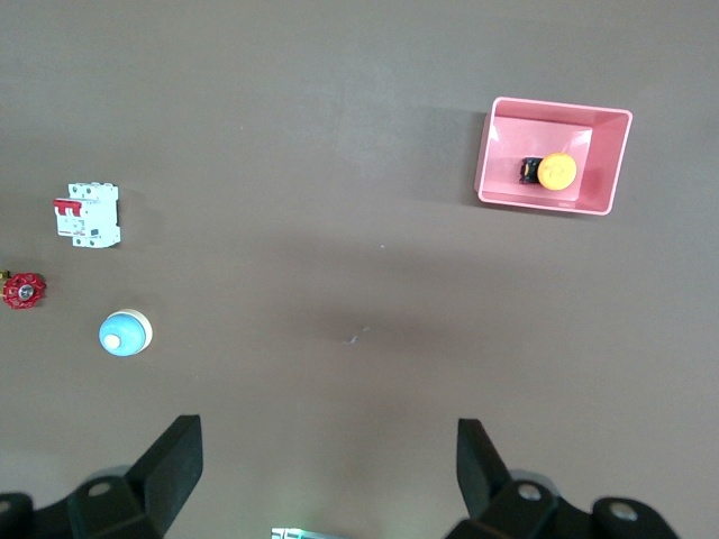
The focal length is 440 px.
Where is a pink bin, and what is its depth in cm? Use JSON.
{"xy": [494, 190], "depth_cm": 53.8}
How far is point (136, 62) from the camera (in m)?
0.528
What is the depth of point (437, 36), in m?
0.503
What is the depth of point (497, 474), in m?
0.115
